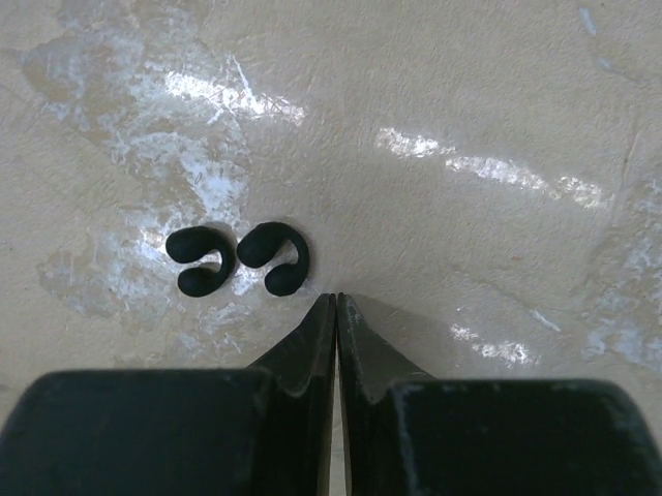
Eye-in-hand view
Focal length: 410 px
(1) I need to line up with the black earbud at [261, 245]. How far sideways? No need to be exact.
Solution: 27 millimetres to the left
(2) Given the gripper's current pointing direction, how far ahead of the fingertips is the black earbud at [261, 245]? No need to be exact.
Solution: Approximately 15 millimetres
